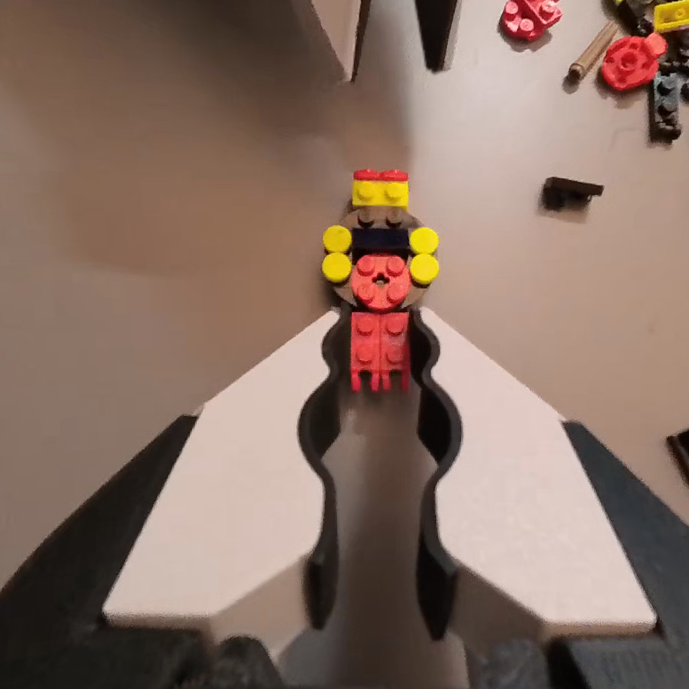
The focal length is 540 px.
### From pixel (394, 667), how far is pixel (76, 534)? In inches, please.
3.9 in

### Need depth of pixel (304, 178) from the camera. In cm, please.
17.0 cm

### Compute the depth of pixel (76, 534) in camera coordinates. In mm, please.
75 mm

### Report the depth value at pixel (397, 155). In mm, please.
172 mm

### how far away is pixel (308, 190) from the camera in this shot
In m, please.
0.169 m

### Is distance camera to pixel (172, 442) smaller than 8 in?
yep

